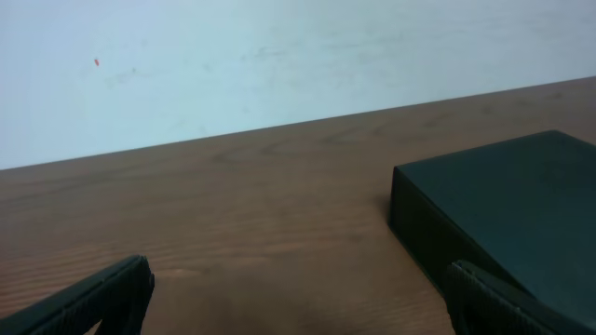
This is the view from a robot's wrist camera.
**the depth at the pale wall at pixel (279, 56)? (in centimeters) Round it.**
55 cm.

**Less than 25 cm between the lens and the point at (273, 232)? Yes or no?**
No.

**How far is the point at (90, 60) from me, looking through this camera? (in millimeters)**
498 mm.

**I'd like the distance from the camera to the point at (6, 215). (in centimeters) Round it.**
43 cm.

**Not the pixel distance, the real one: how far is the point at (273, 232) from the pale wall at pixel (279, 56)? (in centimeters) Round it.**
34 cm.

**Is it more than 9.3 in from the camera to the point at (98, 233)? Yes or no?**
Yes.

